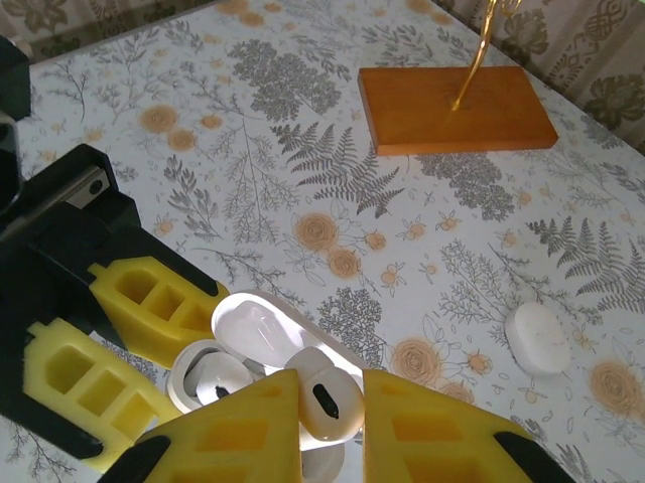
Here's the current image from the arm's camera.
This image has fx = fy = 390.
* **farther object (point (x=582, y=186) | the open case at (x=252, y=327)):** point (x=582, y=186)
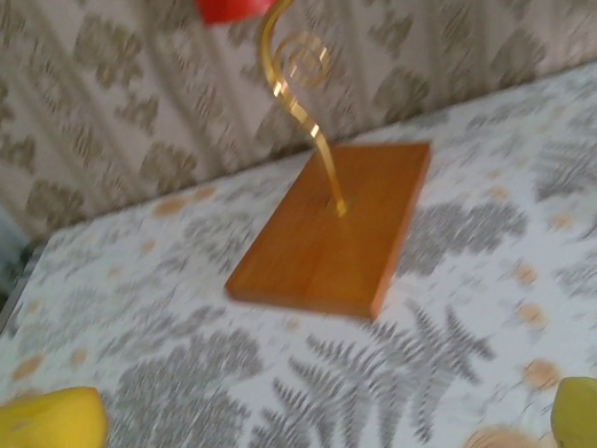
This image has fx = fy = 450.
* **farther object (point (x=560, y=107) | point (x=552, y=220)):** point (x=560, y=107)
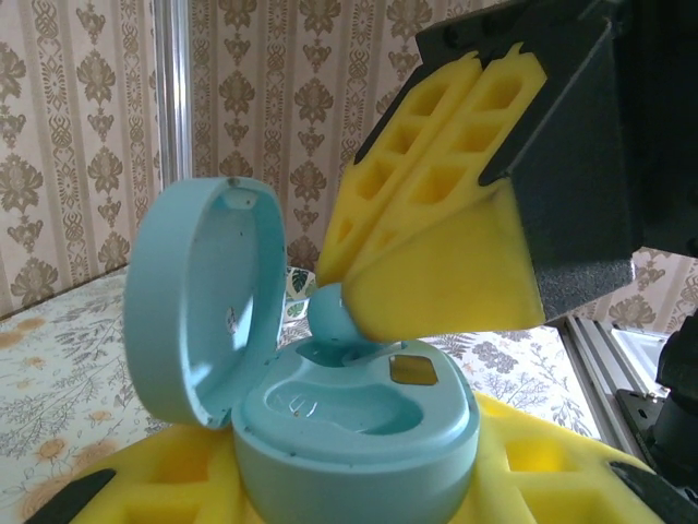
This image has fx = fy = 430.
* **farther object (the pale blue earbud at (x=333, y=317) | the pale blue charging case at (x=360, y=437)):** pale blue earbud
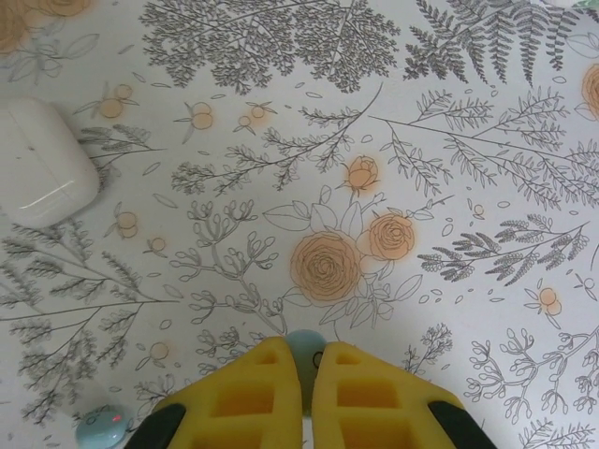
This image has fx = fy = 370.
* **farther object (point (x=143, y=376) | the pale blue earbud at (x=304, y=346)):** point (x=143, y=376)
